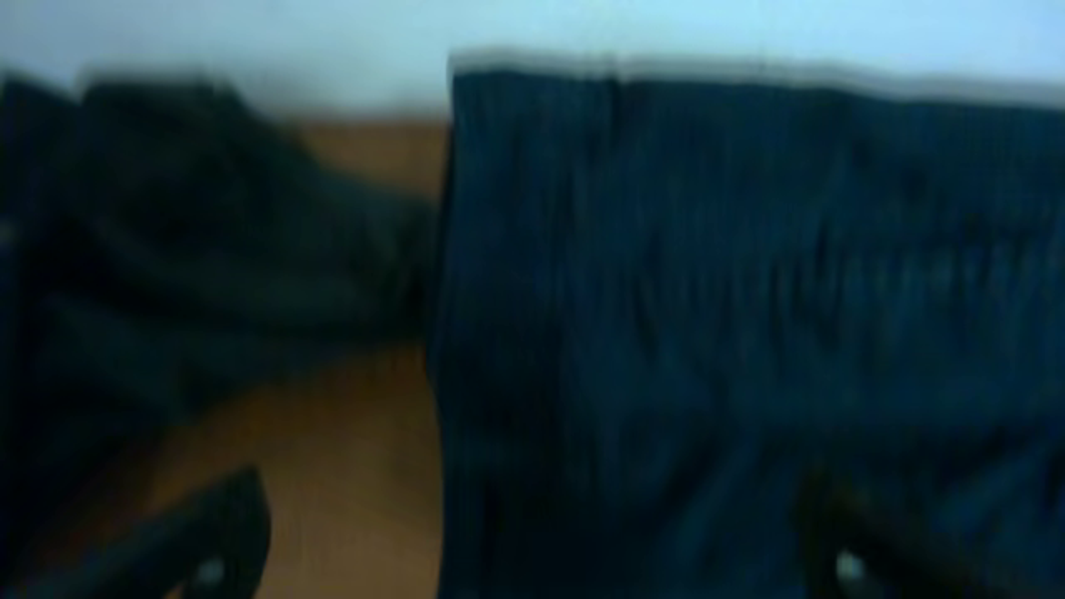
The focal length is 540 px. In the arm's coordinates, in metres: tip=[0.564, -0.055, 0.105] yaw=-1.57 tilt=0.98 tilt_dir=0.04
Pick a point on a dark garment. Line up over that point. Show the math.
Dark garment: at (212, 265)
Going straight down, the gripper lands at: (547, 549)
Error right in the image ≈ -0.113 m
Error up in the image ≈ 0.084 m
Image right, in the arm's axes = (cos(yaw), sin(yaw)) = (cos(-1.57), sin(-1.57)) = (0.001, -1.000)
Image up, in the arm's axes = (-sin(yaw), cos(yaw)) = (1.000, 0.001)
Move = error right × image right + error up × image up = -0.113 × (0.001, -1.000) + 0.084 × (1.000, 0.001) = (0.084, 0.113) m
Target = tip + move = (0.564, -0.055) + (0.084, 0.113) = (0.648, 0.058) m
Distance to move = √(0.084² + 0.113²) = 0.141 m
Lined up already (within 0.02 m)? 0.141 ≥ 0.02, so no
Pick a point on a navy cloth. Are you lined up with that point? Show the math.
Navy cloth: at (752, 285)
Going straight down, the gripper lands at: (547, 549)
Error right in the image ≈ 0.089 m
Error up in the image ≈ 0.103 m
Image right, in the arm's axes = (cos(yaw), sin(yaw)) = (cos(-1.57), sin(-1.57)) = (0.001, -1.000)
Image up, in the arm's axes = (-sin(yaw), cos(yaw)) = (1.000, 0.001)
Move = error right × image right + error up × image up = 0.089 × (0.001, -1.000) + 0.103 × (1.000, 0.001) = (0.103, -0.089) m
Target = tip + move = (0.564, -0.055) + (0.103, -0.089) = (0.667, -0.144) m
Distance to move = √(0.103² + (-0.089)²) = 0.136 m
Lined up (within 0.02 m)? 0.136 ≥ 0.02, so no
